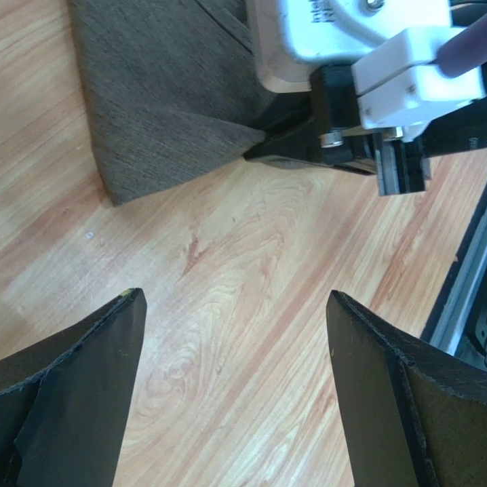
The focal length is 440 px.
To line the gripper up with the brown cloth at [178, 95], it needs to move 3.5 cm left.
